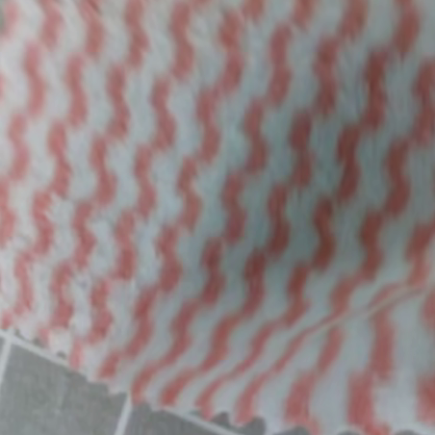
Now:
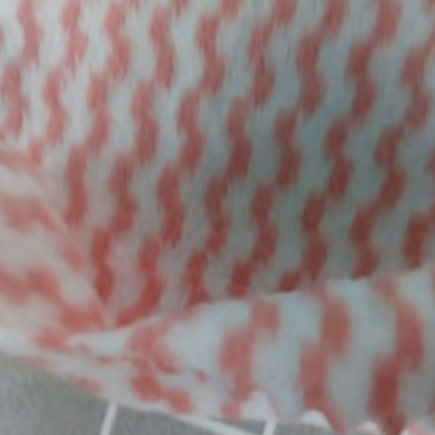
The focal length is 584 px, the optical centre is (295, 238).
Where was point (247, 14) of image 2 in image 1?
out of view
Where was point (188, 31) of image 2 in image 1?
out of view
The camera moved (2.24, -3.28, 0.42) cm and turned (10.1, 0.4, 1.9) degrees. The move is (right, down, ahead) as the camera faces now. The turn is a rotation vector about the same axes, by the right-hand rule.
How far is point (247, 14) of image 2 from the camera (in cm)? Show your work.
Match in image 1: out of view, so can't triangulate
Depth ≈ 17.2 cm
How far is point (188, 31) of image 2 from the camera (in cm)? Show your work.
Match in image 1: out of view, so can't triangulate
Depth ≈ 17.5 cm
